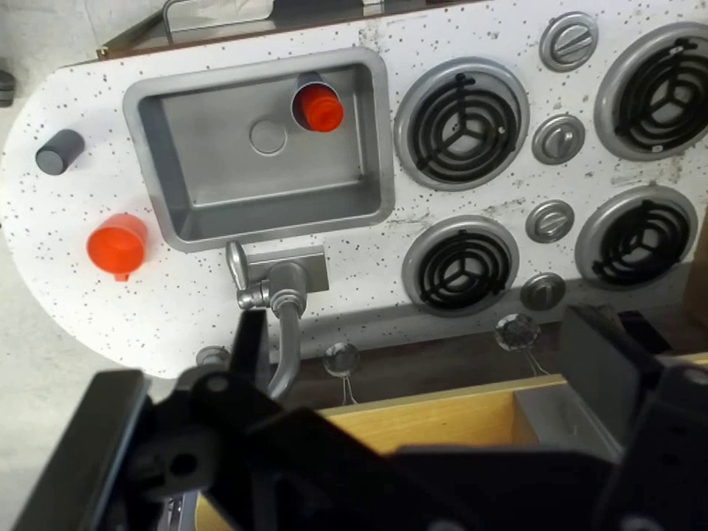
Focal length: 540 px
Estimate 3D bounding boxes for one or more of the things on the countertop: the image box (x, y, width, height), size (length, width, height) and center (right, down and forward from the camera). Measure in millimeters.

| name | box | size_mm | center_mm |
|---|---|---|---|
| dark gray cylinder | [35, 129, 50, 47] | [28, 25, 57] | [-268, -107, 487] |
| orange plastic cup | [297, 83, 47, 50] | [39, 35, 29] | [-31, -147, 505] |
| orange plastic cup | [86, 213, 62, 69] | [55, 54, 46] | [-238, -24, 545] |

